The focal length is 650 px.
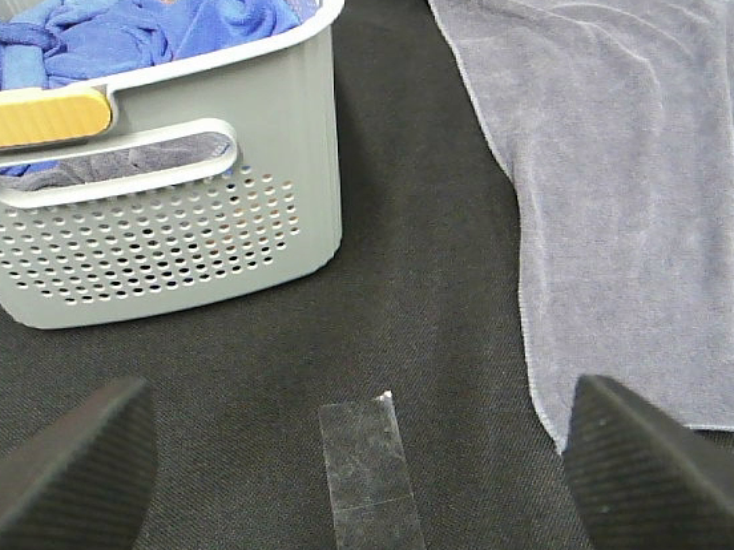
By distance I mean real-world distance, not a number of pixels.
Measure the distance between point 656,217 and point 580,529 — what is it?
0.755ft

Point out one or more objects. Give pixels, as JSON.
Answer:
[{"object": "clear tape strip", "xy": [374, 494]}]

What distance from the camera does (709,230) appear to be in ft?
1.489

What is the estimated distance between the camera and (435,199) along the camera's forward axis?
1.606ft

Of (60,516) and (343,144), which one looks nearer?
(60,516)

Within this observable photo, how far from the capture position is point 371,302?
17.11 inches

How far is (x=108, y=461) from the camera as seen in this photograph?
10.0cm

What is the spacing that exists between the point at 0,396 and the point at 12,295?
0.063 meters

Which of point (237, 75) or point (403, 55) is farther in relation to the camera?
point (403, 55)

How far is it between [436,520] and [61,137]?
0.262 metres

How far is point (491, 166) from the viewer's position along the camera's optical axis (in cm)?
50.8

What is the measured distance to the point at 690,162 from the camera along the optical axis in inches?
19.48

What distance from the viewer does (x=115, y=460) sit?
102 mm

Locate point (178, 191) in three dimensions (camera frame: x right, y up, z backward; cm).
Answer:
(-10.1, 4.5, -35.0)

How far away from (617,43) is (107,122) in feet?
1.526

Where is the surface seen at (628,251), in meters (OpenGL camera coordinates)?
(0.177, 0.016, -0.448)

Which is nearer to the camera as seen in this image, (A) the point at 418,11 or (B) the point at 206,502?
(B) the point at 206,502

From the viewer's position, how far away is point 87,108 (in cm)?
28.7
